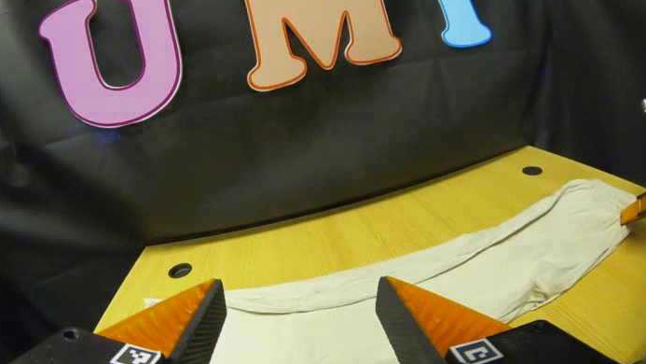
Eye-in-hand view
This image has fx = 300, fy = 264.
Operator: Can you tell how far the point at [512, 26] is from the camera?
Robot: Maybe 55.3 cm.
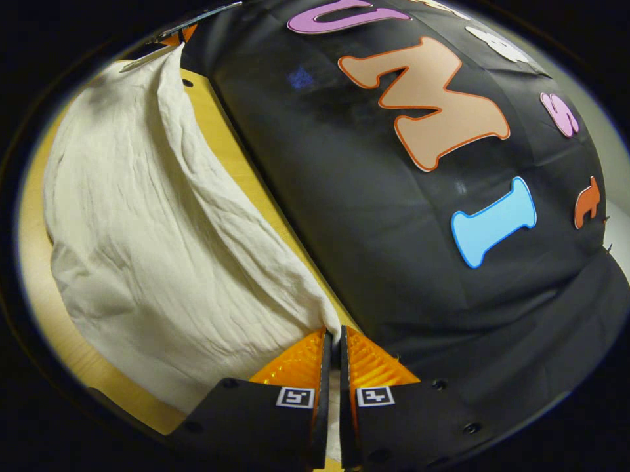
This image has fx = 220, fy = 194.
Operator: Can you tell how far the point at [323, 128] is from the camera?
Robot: Maybe 40.9 cm.
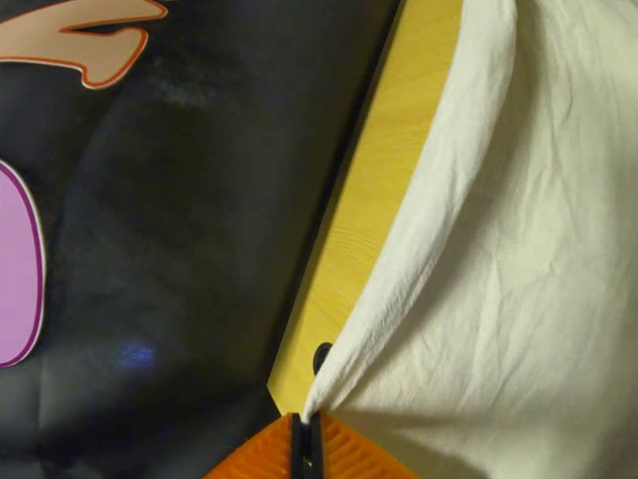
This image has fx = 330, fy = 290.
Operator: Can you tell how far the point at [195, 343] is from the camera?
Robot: Maybe 35.6 cm.
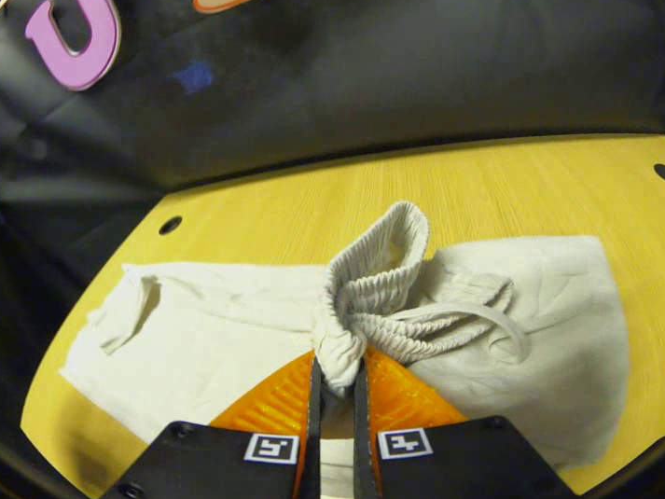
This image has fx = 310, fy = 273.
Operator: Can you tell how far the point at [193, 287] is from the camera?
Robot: Maybe 25.2 cm.
